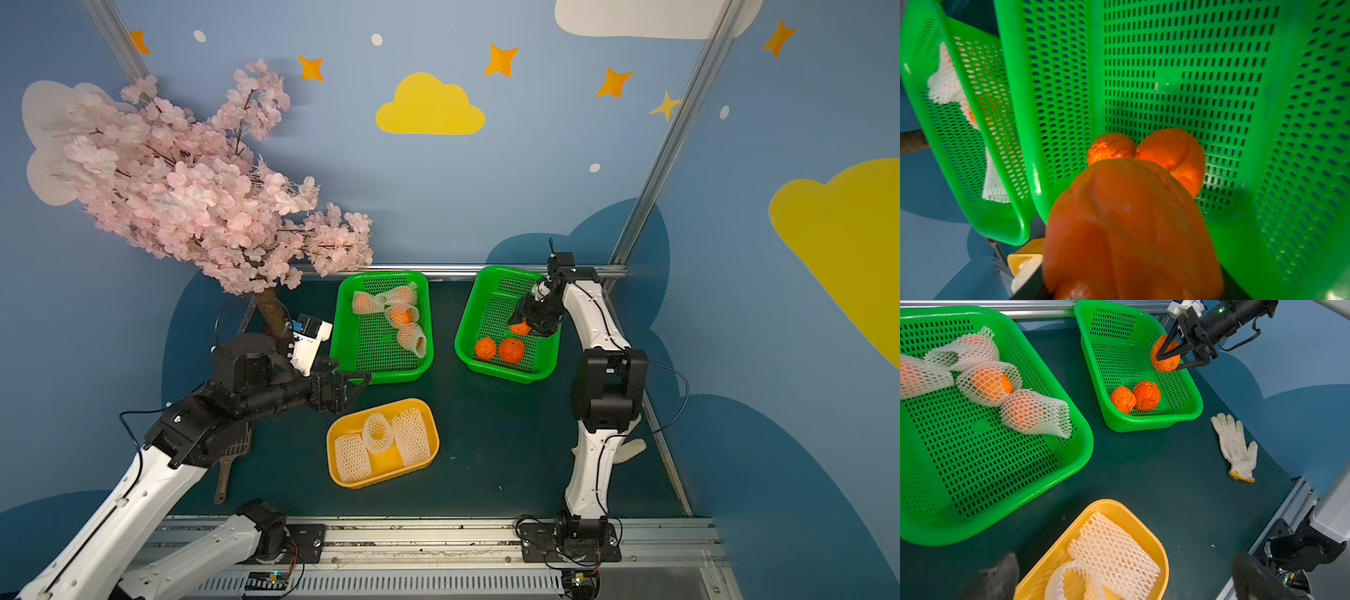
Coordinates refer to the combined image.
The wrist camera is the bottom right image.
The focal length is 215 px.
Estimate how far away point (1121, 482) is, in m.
0.44
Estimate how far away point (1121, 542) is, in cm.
33.6
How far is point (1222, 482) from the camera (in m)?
0.54
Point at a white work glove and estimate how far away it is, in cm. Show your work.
Position in the image: (1235, 445)
Opposite edges: (1227, 415), (1251, 482)
Size in the image = √((1251 - 1227)² + (482 - 415)²) = 71 px
True size ≈ 19.7 cm
Depth = focal length · true size / size in the image = 215 · 19.7 / 71 = 59.7 cm
